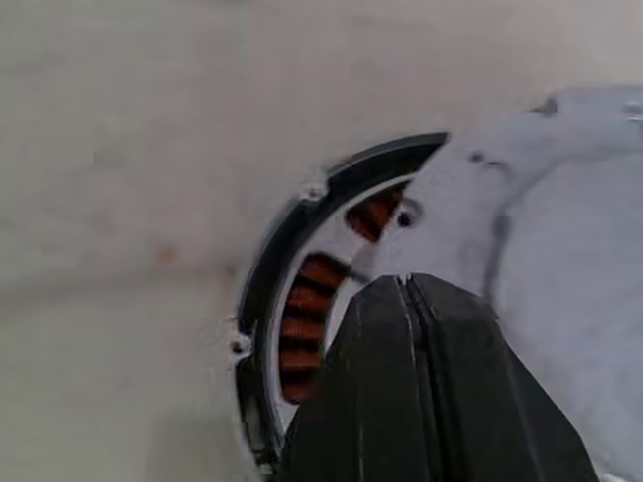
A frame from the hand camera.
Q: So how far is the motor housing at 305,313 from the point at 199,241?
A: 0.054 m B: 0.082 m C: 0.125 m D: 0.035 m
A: D: 0.035 m
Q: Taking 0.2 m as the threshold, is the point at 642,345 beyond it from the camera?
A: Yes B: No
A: B: No
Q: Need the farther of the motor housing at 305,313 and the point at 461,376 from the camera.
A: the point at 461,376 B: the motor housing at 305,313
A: B: the motor housing at 305,313
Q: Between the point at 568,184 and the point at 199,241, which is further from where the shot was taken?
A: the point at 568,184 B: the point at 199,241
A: B: the point at 199,241
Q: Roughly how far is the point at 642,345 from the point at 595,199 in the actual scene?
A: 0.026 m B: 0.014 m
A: A: 0.026 m
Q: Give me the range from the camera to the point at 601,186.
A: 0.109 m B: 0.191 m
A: A: 0.109 m
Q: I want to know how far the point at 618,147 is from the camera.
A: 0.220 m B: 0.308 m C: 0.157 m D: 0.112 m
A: D: 0.112 m
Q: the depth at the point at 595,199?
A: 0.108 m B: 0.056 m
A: A: 0.108 m
